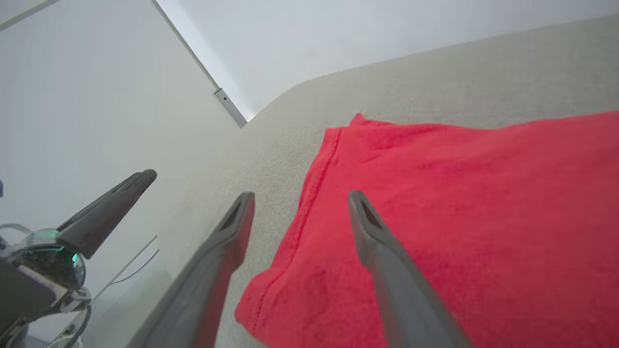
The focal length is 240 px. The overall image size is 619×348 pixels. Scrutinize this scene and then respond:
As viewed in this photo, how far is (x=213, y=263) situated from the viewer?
0.233ft

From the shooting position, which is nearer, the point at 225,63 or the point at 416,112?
the point at 416,112

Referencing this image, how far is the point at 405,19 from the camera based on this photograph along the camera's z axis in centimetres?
49.3

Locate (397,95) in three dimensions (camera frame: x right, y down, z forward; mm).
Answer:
(102, -113, 278)

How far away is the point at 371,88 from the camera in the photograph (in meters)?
0.33

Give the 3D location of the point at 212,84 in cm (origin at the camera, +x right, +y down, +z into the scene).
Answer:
(-43.7, -48.1, 105.5)

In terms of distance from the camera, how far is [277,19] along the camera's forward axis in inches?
26.45

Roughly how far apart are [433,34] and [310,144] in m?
0.41

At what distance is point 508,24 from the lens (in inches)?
15.83

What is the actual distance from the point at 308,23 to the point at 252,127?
35.5 centimetres

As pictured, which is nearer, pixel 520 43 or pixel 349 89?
pixel 520 43

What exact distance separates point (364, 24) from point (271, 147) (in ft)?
1.36

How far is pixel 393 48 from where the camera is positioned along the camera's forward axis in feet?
1.80

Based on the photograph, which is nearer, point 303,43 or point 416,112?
point 416,112

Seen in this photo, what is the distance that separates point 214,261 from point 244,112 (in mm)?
1127

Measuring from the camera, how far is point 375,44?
567mm

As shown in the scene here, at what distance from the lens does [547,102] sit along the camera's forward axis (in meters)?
0.16
